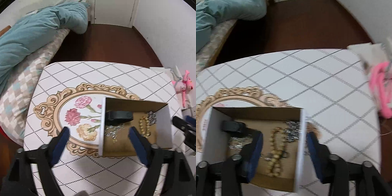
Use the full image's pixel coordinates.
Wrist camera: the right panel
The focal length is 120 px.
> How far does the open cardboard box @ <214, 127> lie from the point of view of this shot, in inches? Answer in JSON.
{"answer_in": 7.6}
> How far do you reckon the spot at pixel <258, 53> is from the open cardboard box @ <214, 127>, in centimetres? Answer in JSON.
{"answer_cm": 94.7}
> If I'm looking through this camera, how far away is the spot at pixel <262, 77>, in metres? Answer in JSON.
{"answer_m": 0.290}
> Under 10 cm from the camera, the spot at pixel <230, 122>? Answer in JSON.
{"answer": false}
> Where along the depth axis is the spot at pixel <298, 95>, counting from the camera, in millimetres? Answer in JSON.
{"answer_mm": 256}
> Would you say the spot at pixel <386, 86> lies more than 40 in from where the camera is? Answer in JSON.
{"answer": false}
